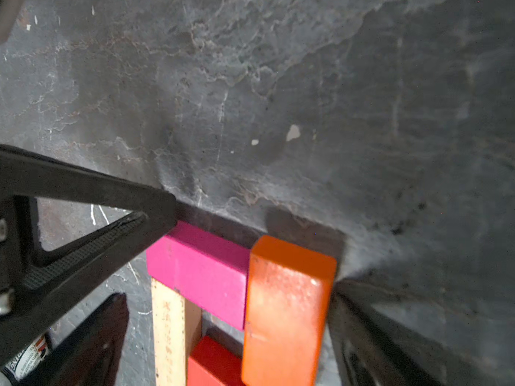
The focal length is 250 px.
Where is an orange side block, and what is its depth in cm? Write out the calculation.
Position in the image: (290, 278)
Endpoints: (246, 309), (325, 319)
Size in the image = sqrt((325 - 246)^2 + (319 - 309)^2) = 80 px
Real size ≈ 3.0 cm
Depth = focal length * real size / size in the image = 250 * 3.0 / 80 = 9.4 cm
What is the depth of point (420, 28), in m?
0.068
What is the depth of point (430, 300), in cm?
7.8
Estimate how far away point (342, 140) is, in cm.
8.3
